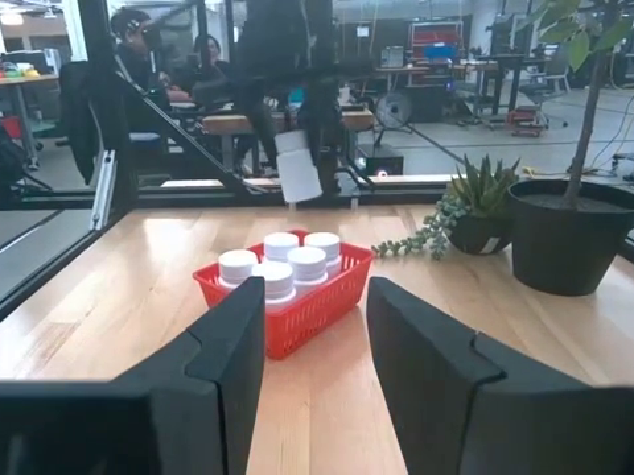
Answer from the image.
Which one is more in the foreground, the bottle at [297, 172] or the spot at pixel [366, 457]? the spot at pixel [366, 457]
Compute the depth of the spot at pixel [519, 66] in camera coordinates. around 165 in
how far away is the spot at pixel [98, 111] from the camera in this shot around 27 in
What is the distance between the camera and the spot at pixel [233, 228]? around 26 in
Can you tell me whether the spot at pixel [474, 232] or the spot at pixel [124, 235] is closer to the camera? the spot at pixel [474, 232]
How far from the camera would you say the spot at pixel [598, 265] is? around 18 in
